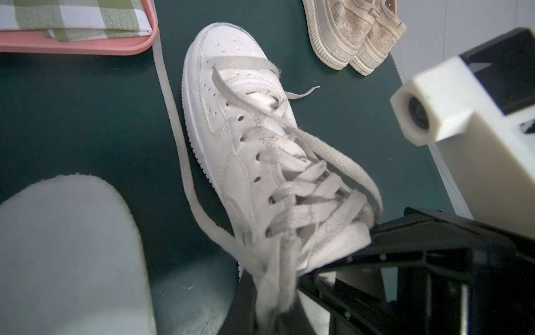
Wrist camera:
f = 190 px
### Sideways adjustment for the pink tray located at (86, 46)?
A) left by 13cm B) right by 13cm
A)

### Which one, up or down in the camera frame, makes the tool point straight at the pink tray located at (86, 46)?
A) down B) up
B)

### Say the depth of the pink tray located at (86, 46).
A) 14cm B) 21cm C) 32cm
A)

